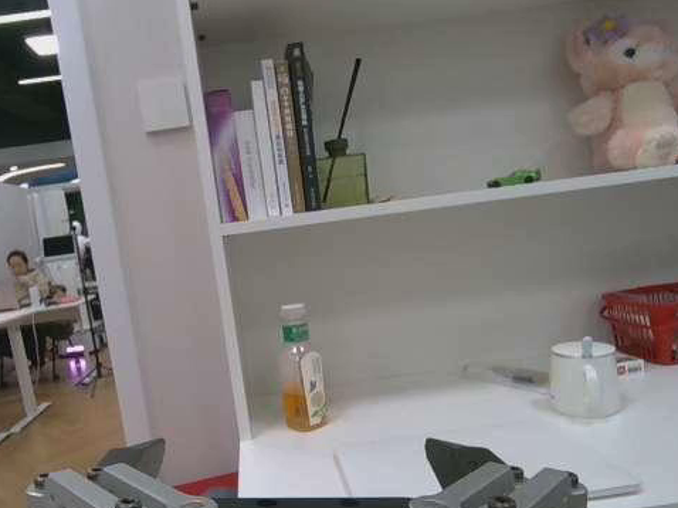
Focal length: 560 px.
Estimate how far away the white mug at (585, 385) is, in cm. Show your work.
Real size: about 12.0 cm
Edge pixels: (576, 340), (592, 419)
Apparent size = sqrt((592 - 576)^2 + (419 - 340)^2) = 81 px
Distance = focal length * real size / apparent size = 560 * 12.0 / 81 = 83.0 cm
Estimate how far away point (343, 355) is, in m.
1.121
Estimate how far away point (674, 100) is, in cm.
95.8
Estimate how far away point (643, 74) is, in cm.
93.5
